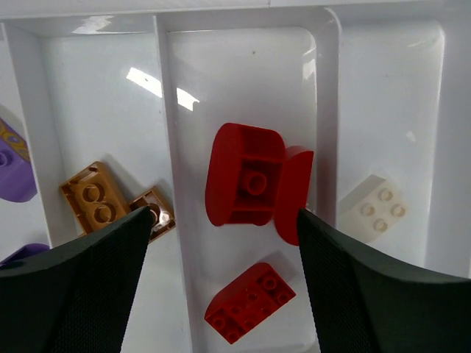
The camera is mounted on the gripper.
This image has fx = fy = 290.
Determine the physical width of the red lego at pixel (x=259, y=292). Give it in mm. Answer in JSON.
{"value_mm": 35}
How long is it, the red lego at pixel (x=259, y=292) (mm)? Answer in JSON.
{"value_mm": 62}
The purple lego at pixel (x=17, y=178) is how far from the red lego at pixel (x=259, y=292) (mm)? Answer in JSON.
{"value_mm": 178}
